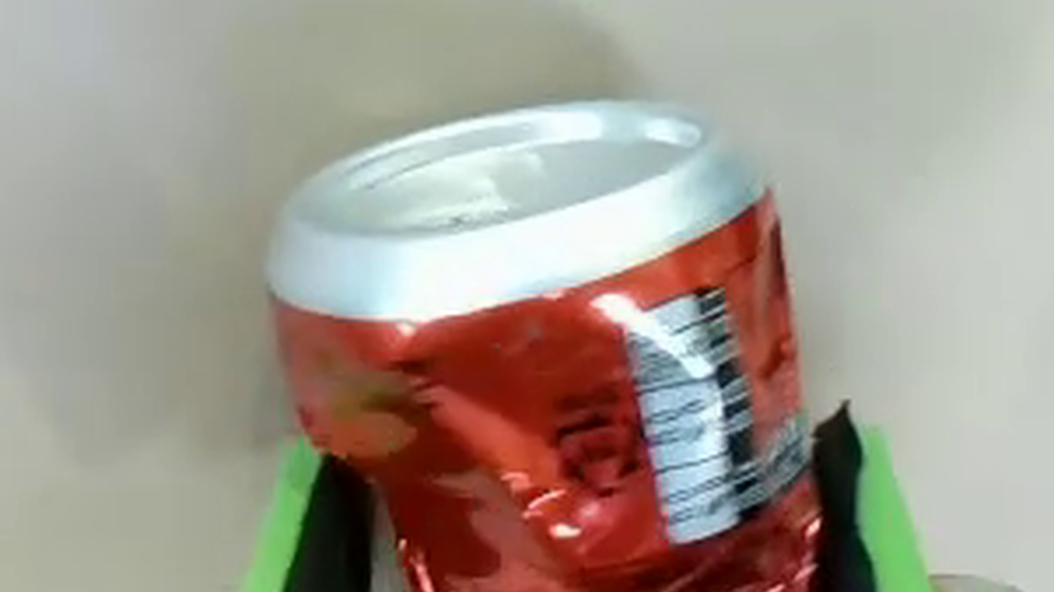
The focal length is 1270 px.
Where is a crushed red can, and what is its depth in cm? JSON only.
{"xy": [537, 331], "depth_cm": 11.1}
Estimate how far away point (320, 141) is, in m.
0.147
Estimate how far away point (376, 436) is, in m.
0.121
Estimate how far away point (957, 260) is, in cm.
17.1
